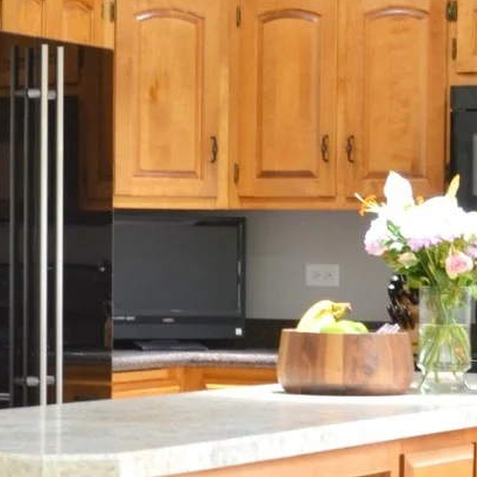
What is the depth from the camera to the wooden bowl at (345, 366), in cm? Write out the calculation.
Edge pixels: (277, 361), (414, 364)
Real span across the line of sight: about 28.4 cm
Span in the image = sqrt((414 - 277)^2 + (364 - 361)^2) = 137 px
Focal length: about 2120 px
Distance from the camera = focal length * real span / span in the image = 2120 * 28.4 / 137 = 439.5 cm
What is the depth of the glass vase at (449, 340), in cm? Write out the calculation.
Edge pixels: (447, 290), (444, 392)
Real span across the line of sight: about 22.4 cm
Span in the image = sqrt((447 - 444)^2 + (392 - 290)^2) = 102 px
Distance from the camera = focal length * real span / span in the image = 2120 * 22.4 / 102 = 465.6 cm
